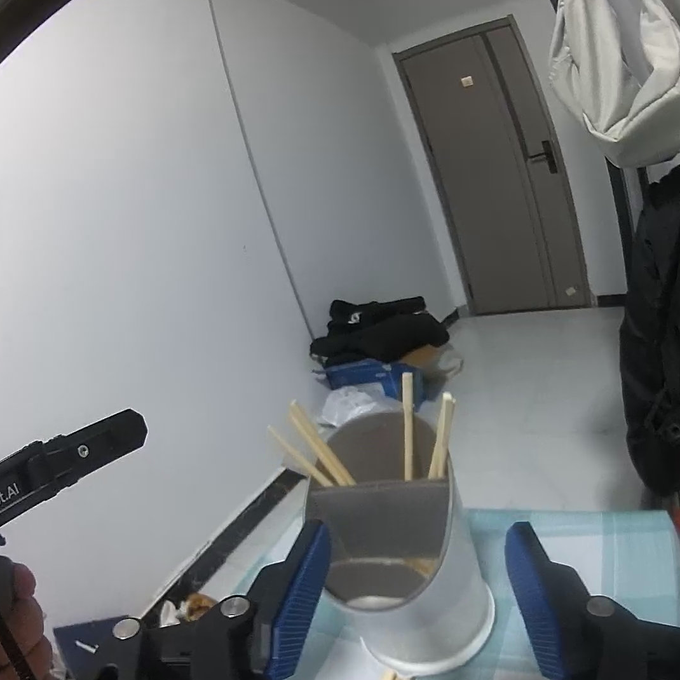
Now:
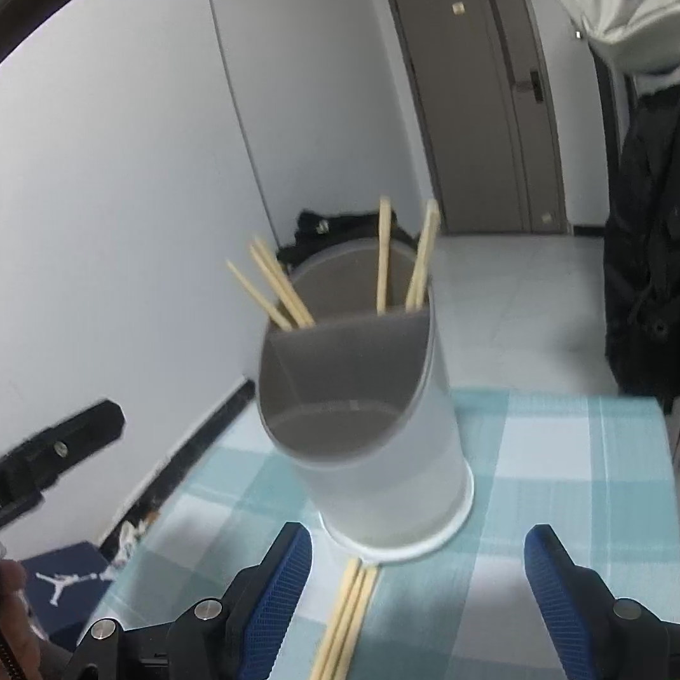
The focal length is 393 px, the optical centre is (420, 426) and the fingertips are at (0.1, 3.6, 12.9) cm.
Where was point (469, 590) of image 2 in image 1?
out of view
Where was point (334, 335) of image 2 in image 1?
[368, 497]
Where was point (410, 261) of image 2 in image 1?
[432, 434]
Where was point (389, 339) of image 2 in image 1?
[416, 503]
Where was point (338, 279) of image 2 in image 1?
[369, 440]
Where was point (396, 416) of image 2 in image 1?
[424, 576]
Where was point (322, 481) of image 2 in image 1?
[363, 621]
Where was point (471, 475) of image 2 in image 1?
[492, 599]
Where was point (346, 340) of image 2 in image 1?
[379, 502]
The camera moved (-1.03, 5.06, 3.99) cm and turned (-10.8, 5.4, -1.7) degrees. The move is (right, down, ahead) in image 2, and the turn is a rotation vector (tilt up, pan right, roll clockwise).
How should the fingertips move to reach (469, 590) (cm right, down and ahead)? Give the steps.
Same point in image 1: out of view, so can't triangulate
Depth by eye ≈ 23.1 cm
Right of the camera ≈ 3.1 cm
Down from the camera ≈ 10.3 cm
From the fingertips = (right, down, depth) - fingertips = (3.1, 10.3, 23.1) - (0.1, 3.6, 12.9) = (3.0, 6.7, 10.2) cm
Between the fingers? no
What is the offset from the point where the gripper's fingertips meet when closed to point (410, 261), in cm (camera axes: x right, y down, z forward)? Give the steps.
Same point in image 1: (432, 434)
Lens distortion: too large to triangulate
Depth by eye ≈ 21.2 cm
Right of the camera ≈ -0.6 cm
Down from the camera ≈ -9.5 cm
From the fingertips = (right, down, depth) - fingertips = (-0.6, -9.5, 21.2) - (0.1, 3.6, 12.9) = (-0.7, -13.1, 8.3) cm
Between the fingers? no
